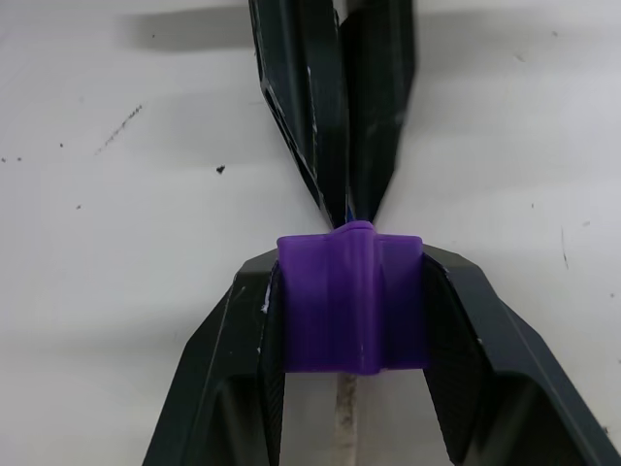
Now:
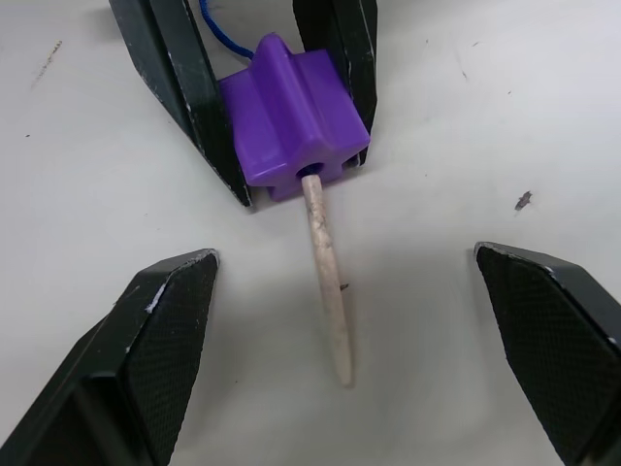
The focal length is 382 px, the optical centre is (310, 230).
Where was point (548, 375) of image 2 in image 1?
on the gripper
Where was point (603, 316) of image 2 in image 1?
on the gripper
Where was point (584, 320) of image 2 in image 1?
on the gripper
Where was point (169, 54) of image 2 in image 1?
moved
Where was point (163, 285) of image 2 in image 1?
on the gripper
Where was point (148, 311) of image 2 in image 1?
on the gripper
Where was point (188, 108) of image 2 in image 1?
moved
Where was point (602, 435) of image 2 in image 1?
on the gripper
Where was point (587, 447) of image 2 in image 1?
on the gripper
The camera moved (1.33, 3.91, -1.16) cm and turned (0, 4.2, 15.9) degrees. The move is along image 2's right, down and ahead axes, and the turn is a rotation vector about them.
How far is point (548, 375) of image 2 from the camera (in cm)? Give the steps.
Match in image 1: it moves with the camera, so can't triangulate
Depth by eye ≈ 7.3 cm
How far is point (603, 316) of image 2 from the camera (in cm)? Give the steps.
Match in image 1: it moves with the camera, so can't triangulate
Depth by eye ≈ 6.2 cm
